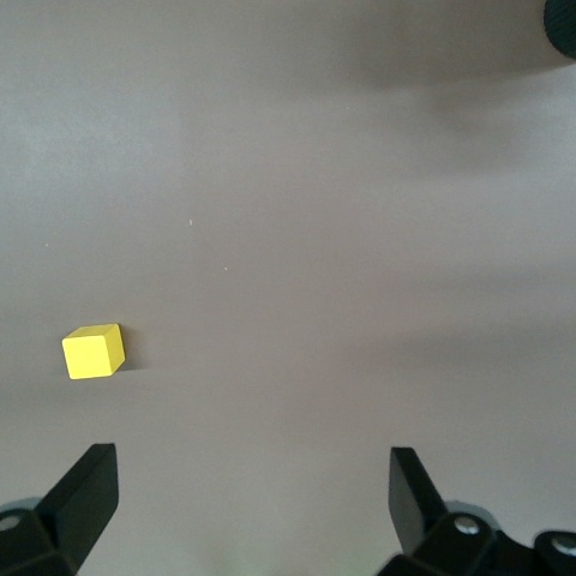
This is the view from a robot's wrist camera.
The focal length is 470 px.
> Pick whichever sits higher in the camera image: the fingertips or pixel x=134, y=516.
The fingertips
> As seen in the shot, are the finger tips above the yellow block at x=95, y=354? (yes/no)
No
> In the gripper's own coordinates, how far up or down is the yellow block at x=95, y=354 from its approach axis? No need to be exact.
Down by 0.05 m
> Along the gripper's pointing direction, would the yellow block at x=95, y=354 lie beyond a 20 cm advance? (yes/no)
Yes
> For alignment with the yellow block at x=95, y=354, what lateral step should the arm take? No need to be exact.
Left by 0.20 m
